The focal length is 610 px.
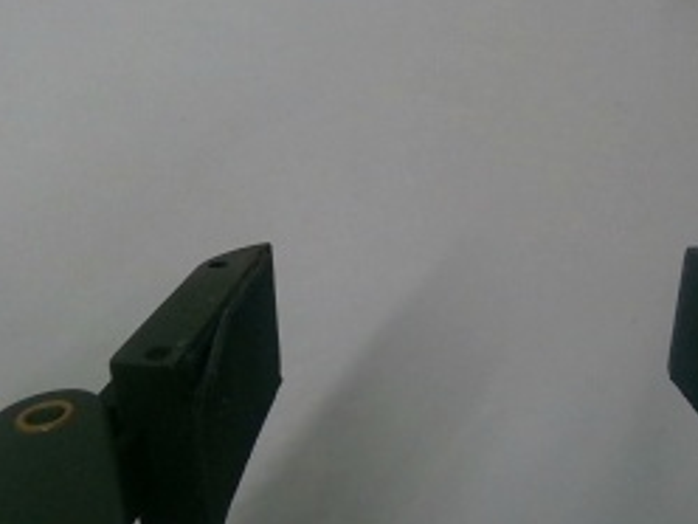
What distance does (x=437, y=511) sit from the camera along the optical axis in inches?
5.17

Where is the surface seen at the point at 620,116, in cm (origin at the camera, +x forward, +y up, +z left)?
(19.4, 4.8, -9.0)

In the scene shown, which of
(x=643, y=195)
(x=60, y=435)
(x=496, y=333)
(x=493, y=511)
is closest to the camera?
(x=60, y=435)

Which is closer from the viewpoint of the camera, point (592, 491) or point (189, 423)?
point (189, 423)

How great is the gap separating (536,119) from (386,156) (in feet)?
0.170

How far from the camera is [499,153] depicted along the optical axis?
0.182m

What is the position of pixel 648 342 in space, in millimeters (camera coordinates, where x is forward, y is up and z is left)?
(154, -21, -80)

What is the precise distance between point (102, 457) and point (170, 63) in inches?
6.02

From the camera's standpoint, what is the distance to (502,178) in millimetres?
178

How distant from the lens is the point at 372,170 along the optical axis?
17.6cm

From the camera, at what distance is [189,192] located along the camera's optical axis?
16.8 centimetres

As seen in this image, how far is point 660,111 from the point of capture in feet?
0.645

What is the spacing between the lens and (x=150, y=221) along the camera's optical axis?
163 mm

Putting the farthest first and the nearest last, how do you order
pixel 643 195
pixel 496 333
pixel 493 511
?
pixel 643 195 → pixel 496 333 → pixel 493 511

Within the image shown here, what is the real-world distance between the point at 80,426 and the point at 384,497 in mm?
81

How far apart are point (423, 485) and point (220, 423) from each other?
73 millimetres

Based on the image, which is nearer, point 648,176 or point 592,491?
point 592,491

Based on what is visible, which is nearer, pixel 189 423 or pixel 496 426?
pixel 189 423

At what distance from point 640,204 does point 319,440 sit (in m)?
0.117

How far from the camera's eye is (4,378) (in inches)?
5.56

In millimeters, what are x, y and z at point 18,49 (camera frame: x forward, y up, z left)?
(188, 62, 95)

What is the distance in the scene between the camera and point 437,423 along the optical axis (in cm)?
14.1

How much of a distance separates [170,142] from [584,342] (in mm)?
125
